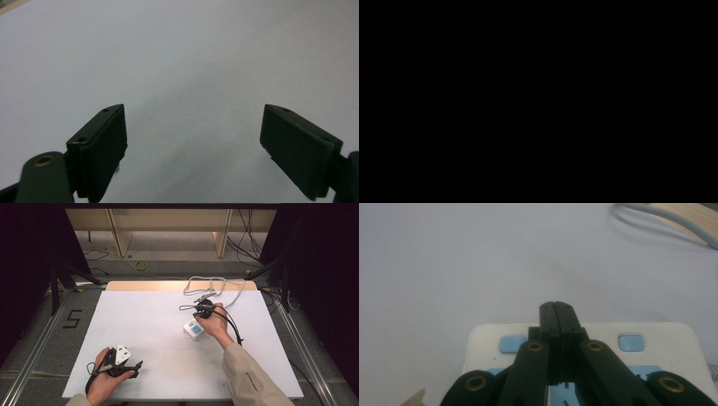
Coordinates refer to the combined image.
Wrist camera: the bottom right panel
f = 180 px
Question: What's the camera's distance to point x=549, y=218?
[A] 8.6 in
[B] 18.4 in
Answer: A

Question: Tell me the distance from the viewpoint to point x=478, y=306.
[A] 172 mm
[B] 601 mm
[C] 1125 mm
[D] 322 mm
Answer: A

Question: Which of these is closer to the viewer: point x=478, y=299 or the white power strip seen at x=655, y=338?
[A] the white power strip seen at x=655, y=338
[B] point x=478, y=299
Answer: A

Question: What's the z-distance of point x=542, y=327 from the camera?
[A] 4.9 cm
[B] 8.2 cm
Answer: B

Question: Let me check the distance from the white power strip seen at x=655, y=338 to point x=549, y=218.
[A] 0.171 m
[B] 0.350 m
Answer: A

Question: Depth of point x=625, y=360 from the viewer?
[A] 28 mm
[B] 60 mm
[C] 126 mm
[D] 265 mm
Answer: C

